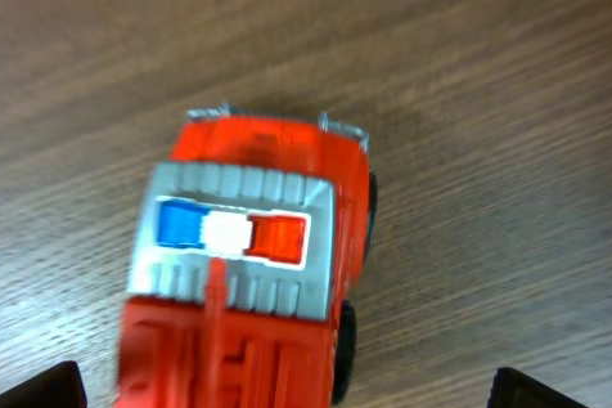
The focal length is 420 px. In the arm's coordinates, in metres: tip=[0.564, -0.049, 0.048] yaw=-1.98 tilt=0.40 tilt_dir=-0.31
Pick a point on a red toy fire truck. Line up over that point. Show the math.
Red toy fire truck: at (261, 204)
Going straight down, the gripper lands at: (292, 383)
Error right in the picture ≈ -0.006 m
Error up in the picture ≈ 0.041 m
Picture right, in the arm's axes = (cos(yaw), sin(yaw)) = (cos(-1.98), sin(-1.98)) = (-0.398, -0.917)
Picture up, in the arm's axes = (-sin(yaw), cos(yaw)) = (0.917, -0.398)
Move = error right · picture right + error up · picture up = -0.006 · (-0.398, -0.917) + 0.041 · (0.917, -0.398) = (0.040, -0.011) m
New position = tip + move = (0.564, -0.049) + (0.040, -0.011) = (0.604, -0.060) m
Distance to move = √(0.040² + (-0.011)²) = 0.041 m
Lined up to begin with (within 0.02 m)? 0.041 ≥ 0.02, so no
